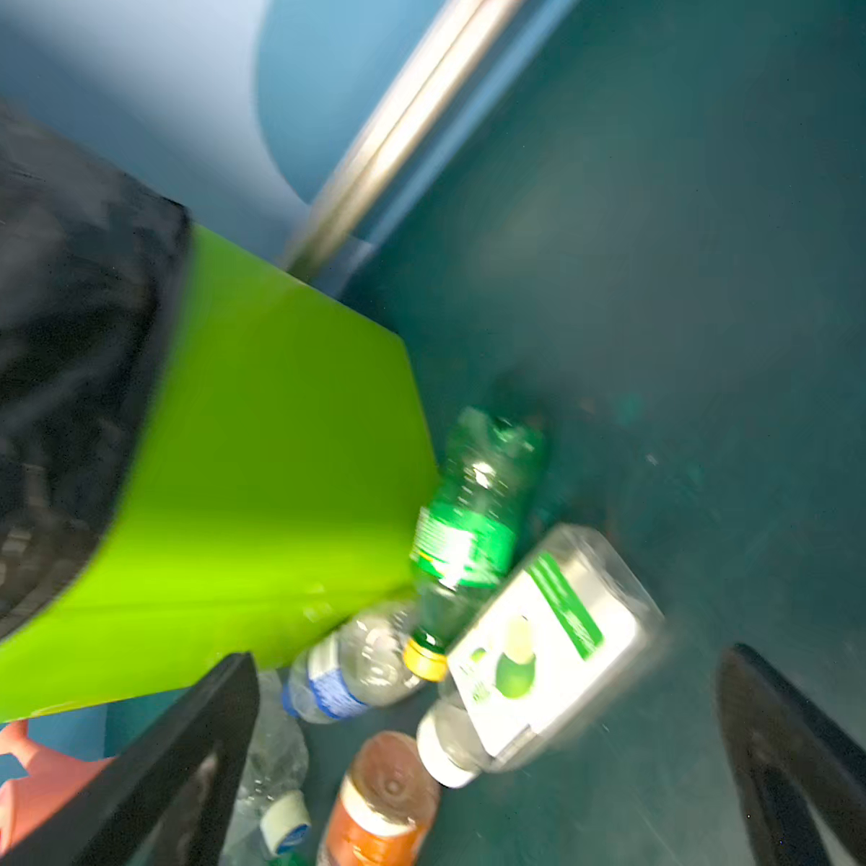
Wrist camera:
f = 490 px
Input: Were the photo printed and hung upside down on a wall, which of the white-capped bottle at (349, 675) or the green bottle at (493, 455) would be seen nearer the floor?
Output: the green bottle
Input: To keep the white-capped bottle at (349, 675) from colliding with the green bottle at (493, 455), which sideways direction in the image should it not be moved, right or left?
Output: right
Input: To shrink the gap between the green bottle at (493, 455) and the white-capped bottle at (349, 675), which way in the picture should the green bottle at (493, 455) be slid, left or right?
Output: left
